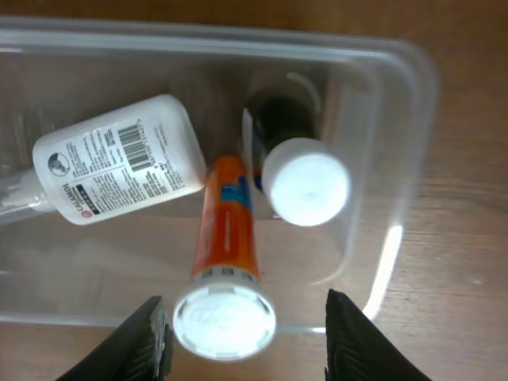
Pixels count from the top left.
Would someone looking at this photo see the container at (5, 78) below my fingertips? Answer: No.
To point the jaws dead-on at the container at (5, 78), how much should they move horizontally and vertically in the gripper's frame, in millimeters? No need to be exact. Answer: Left by 147 millimeters; up by 45 millimeters.
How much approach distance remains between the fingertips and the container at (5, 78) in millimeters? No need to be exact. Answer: About 156 millimeters.
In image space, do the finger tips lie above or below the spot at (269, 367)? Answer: Above.
